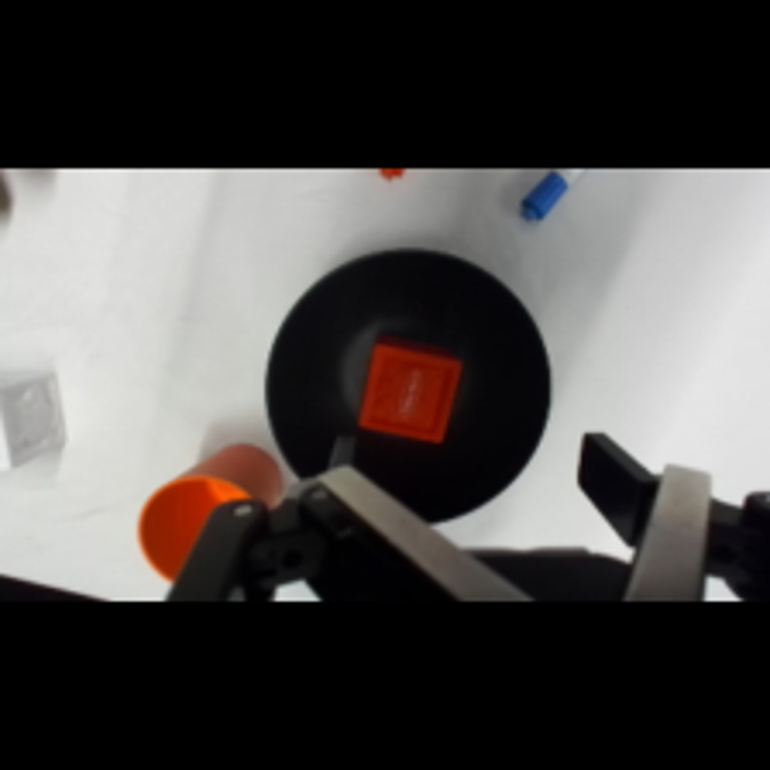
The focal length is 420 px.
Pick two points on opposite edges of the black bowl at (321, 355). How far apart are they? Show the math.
Physical size ~ 17.3 cm
Opposite edges: (283, 333), (545, 426)
Size in the image = sqrt((545 - 283)**2 + (426 - 333)**2) = 278 px
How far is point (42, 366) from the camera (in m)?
0.307
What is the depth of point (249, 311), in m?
0.302
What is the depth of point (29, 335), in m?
0.302
